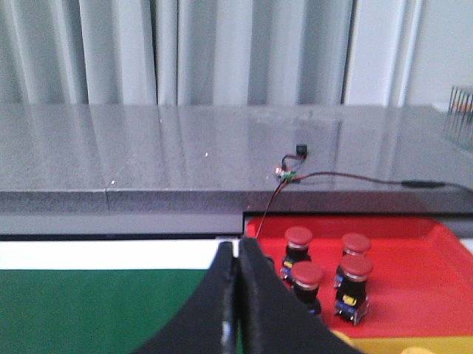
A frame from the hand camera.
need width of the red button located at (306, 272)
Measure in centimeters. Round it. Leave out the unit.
3
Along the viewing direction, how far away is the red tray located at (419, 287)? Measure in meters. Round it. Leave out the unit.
0.51
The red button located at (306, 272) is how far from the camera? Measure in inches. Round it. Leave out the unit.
17
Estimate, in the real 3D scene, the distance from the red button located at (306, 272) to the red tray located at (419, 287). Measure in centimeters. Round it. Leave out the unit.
20
